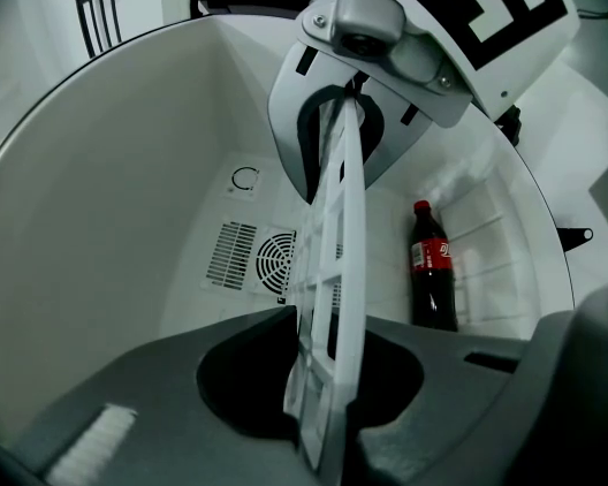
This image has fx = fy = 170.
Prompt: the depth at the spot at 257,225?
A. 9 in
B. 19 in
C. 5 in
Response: A. 9 in

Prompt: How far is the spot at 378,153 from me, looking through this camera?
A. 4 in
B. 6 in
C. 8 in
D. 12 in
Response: A. 4 in

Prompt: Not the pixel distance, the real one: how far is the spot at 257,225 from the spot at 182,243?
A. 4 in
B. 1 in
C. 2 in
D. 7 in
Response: A. 4 in

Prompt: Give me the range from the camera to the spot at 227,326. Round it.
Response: 3 in

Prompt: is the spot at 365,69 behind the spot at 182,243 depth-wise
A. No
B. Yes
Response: A. No

